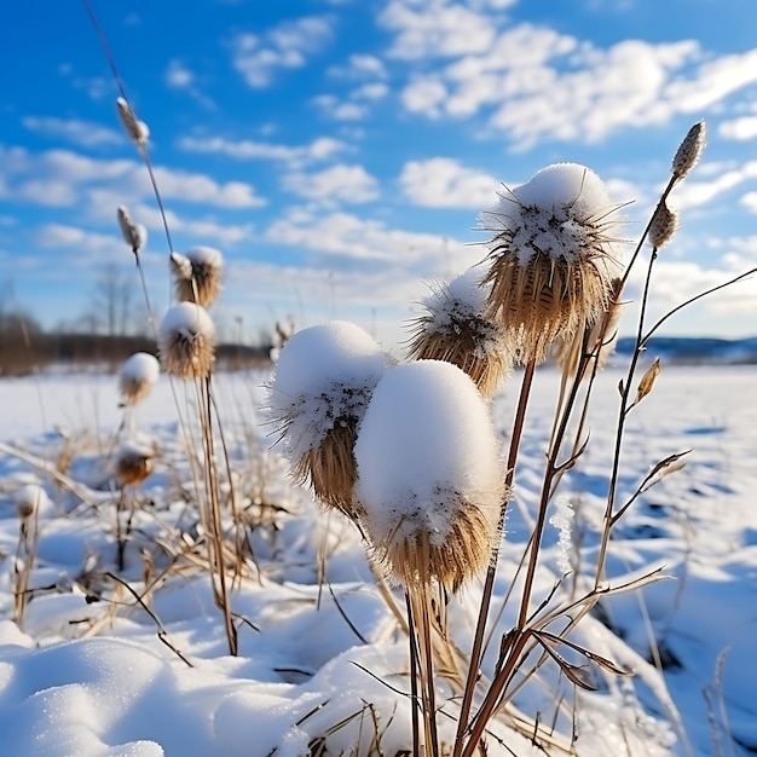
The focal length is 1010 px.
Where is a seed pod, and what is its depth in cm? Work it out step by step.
Position in the image: (550, 258)
Edge pixels: (526, 362), (572, 163)
Apparent size = √((572 − 526)² + (362 − 163)²) = 204 px
True size ≈ 5.8 cm
Depth = focal length × true size / apparent size = 1010 × 5.8 / 204 = 28.7 cm
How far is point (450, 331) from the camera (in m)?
0.31
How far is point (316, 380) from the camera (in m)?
0.28
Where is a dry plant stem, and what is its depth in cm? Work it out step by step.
Position in the image: (492, 564)
Edge pixels: (456, 756), (532, 360)
Apparent size = √((532 − 456)² + (756 − 360)²) = 403 px
True size ≈ 12.3 cm
Depth = focal length × true size / apparent size = 1010 × 12.3 / 403 = 30.8 cm
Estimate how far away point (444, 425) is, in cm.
26.0
